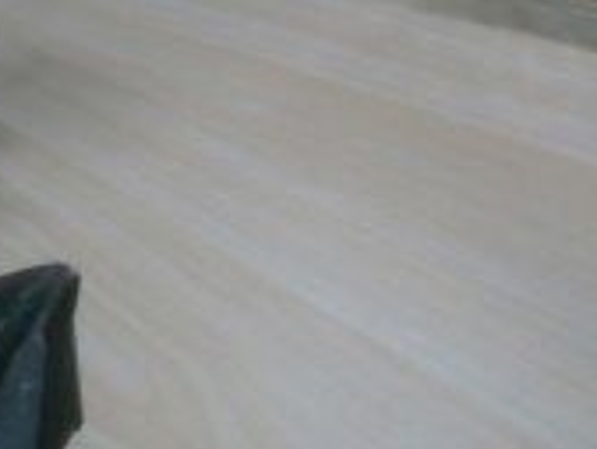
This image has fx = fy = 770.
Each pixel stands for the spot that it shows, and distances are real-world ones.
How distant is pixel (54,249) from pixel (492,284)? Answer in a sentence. The actual distance between pixel (492,284) and pixel (54,249) is close to 14.2 cm.
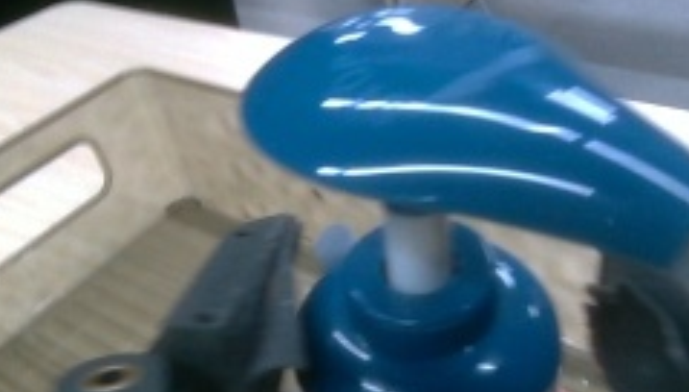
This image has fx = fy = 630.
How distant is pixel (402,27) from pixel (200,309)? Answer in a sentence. The actual distance between pixel (200,309) and pixel (402,27) is close to 3.8 cm.
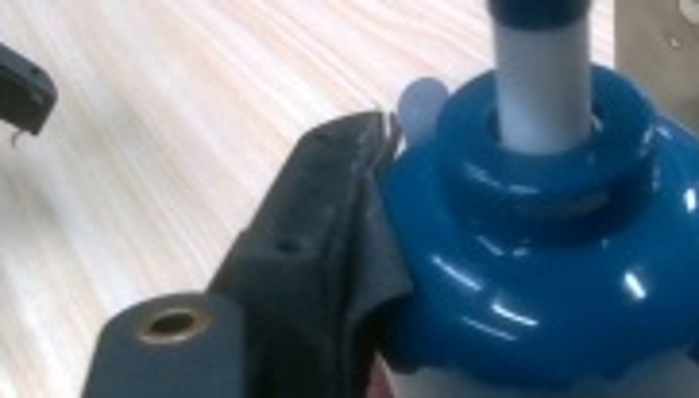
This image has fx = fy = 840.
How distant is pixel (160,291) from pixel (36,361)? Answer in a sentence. The actual distance between pixel (36,361) and pixel (160,291) is close to 3.7 cm.
